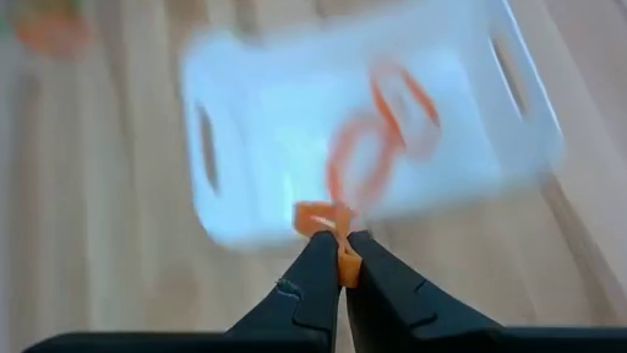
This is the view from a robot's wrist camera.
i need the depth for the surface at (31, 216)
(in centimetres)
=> Approx. 33.7 cm.
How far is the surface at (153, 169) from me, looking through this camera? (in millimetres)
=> Approx. 328 mm.
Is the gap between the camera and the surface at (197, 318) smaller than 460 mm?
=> Yep.
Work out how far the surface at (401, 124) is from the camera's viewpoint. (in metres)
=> Approx. 0.295 m.
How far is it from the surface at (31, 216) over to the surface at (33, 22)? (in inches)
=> Approx. 8.2 in.
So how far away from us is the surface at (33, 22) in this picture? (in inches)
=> Approx. 15.9 in.
